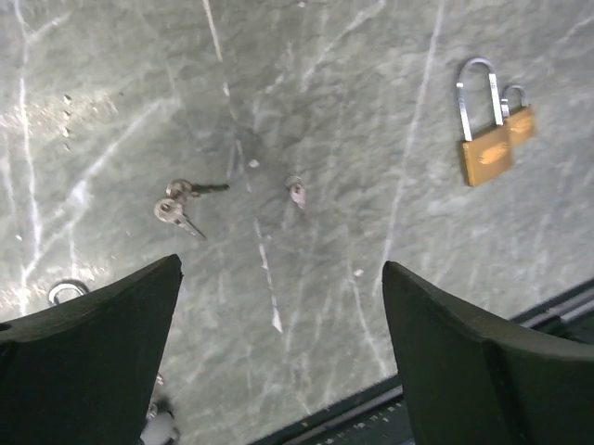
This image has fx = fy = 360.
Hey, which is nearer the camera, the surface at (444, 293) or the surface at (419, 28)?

the surface at (444, 293)

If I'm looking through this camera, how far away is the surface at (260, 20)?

10.2 in

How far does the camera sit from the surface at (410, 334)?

4.4 in

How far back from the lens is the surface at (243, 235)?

11.5 in

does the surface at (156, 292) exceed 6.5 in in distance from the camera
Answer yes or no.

no

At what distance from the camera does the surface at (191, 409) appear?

12.2 in

